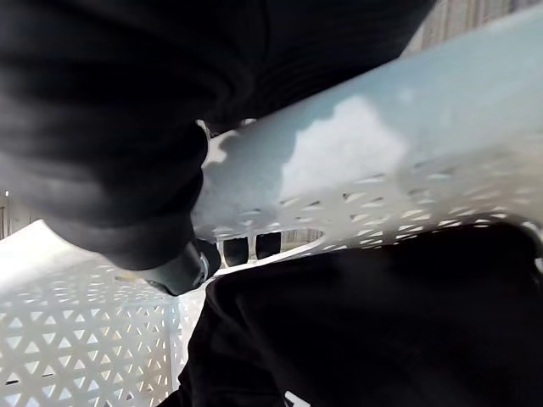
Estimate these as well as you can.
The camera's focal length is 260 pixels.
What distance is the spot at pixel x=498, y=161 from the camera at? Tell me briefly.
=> Looks like 6.2 cm.
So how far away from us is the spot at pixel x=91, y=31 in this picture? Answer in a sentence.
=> Its depth is about 3.1 cm.
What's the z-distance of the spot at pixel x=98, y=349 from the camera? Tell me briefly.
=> Maybe 21.7 cm.
